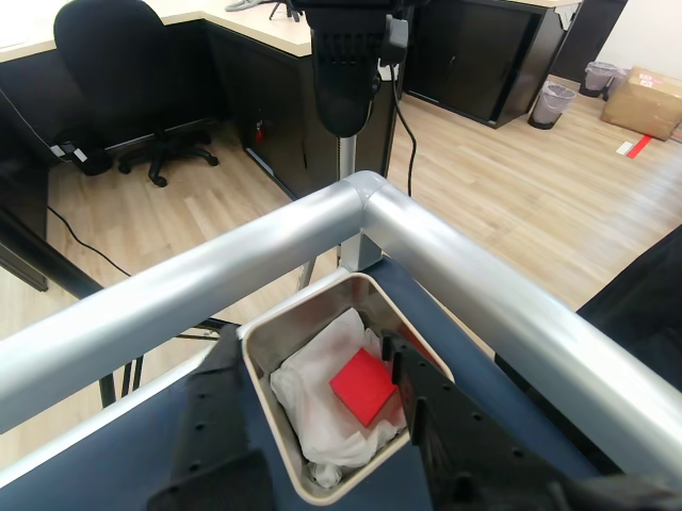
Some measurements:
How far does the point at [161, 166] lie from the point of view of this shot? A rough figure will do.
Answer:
1.4 meters from the camera.
